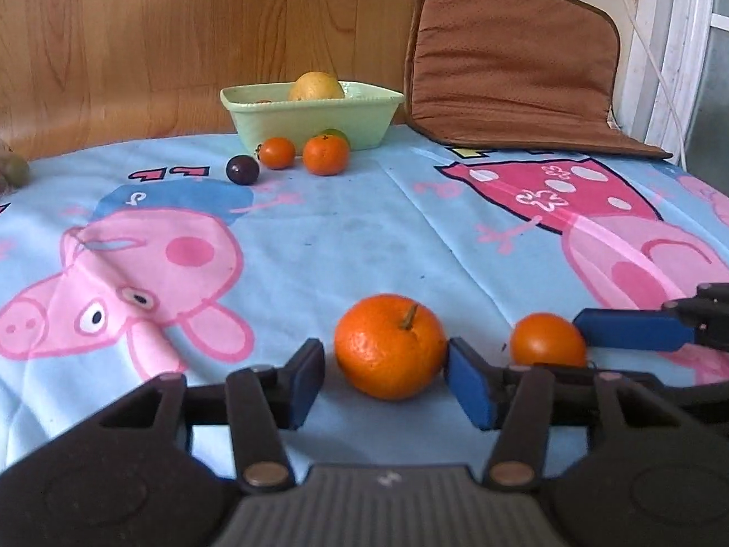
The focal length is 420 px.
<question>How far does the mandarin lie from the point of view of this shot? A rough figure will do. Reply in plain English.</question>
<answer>14 centimeters.</answer>
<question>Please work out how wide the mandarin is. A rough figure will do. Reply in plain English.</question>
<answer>I'd say 4 centimeters.</answer>
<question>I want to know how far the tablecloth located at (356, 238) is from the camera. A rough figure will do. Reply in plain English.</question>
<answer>Around 25 centimeters.</answer>
